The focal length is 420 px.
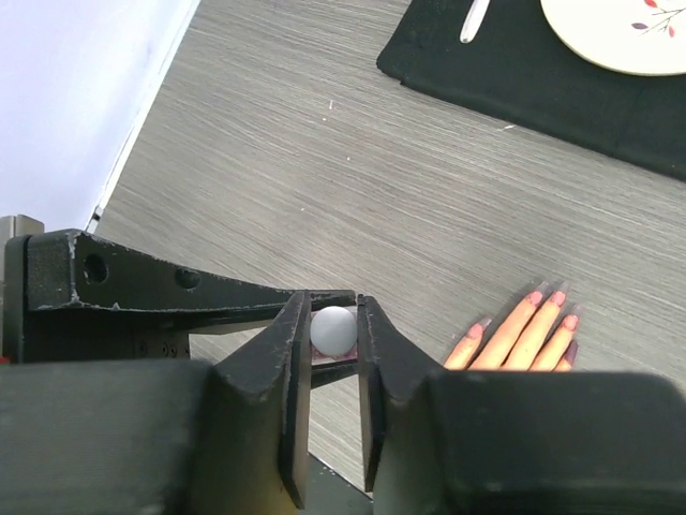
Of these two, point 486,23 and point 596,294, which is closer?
point 596,294

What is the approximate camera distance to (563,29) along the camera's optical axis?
36.9 centimetres

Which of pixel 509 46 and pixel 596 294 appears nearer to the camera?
pixel 596 294

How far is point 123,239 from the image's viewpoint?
1.757 feet

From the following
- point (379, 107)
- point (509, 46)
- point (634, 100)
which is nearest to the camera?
point (634, 100)

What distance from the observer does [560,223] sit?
0.37 metres

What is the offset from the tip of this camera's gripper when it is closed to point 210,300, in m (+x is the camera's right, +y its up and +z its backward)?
(-0.043, 0.003, 0.005)

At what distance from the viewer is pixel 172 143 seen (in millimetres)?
526

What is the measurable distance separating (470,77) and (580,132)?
112mm

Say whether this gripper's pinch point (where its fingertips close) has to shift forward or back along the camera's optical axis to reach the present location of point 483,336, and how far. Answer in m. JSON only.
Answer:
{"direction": "forward", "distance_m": 0.226}

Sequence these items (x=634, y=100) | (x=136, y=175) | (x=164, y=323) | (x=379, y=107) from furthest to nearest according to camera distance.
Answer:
(x=136, y=175)
(x=379, y=107)
(x=634, y=100)
(x=164, y=323)

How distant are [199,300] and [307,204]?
1.049ft

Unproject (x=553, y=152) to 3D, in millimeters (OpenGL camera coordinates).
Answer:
(188, 94, -375)

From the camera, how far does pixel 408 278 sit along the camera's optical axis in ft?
1.33

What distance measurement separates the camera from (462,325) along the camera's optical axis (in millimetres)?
385

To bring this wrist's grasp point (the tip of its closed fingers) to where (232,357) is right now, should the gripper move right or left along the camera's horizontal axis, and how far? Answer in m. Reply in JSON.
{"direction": "left", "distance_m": 0.021}

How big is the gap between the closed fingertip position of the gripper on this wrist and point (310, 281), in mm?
294

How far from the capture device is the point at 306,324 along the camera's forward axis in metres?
0.13

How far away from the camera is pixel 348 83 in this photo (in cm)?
45.2

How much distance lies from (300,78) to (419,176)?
0.18 metres

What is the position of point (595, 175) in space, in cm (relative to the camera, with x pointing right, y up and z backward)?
(21.8, 7.1, -36.2)

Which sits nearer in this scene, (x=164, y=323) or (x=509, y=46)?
(x=164, y=323)

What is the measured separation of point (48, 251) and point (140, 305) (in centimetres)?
2.8

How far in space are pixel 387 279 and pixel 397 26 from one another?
267 millimetres

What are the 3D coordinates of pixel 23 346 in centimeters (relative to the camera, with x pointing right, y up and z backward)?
(-7.8, -2.2, -10.0)

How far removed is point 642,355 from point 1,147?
0.68 metres

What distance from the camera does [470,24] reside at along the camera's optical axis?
0.41m
